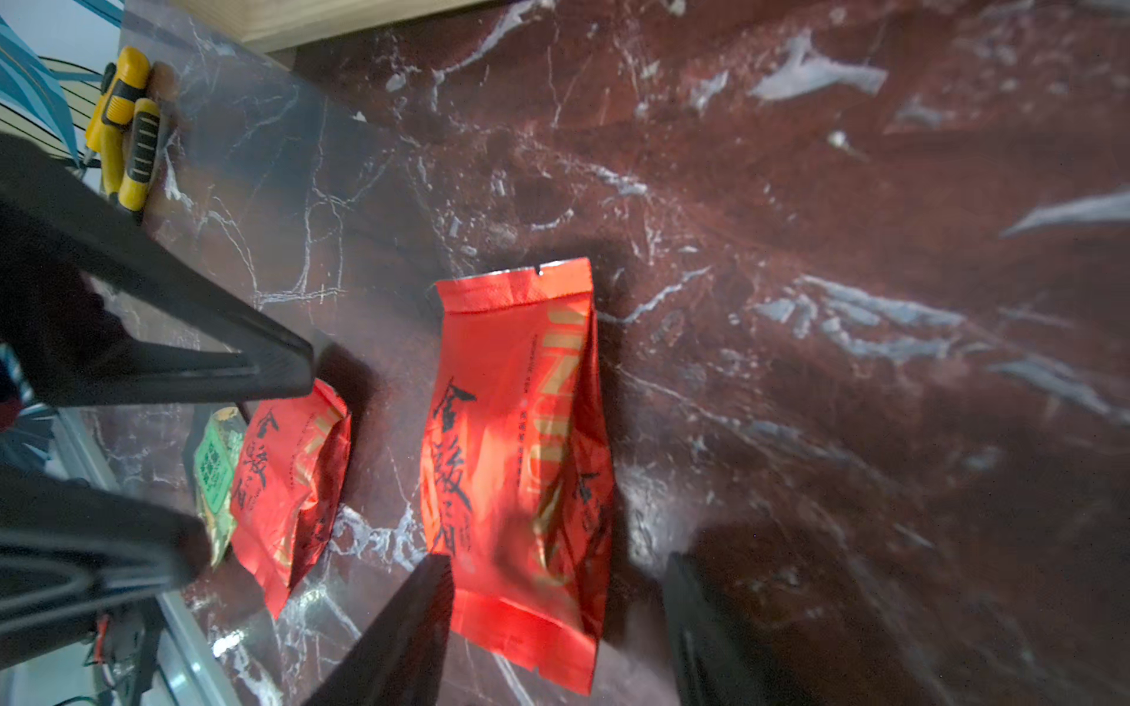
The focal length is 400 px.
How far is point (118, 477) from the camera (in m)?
0.349
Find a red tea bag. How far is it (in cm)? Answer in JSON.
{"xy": [519, 439], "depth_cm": 10.0}
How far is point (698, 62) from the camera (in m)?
0.106
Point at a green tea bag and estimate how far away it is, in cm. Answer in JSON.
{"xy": [213, 465], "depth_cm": 23.5}
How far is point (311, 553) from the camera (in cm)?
18.0
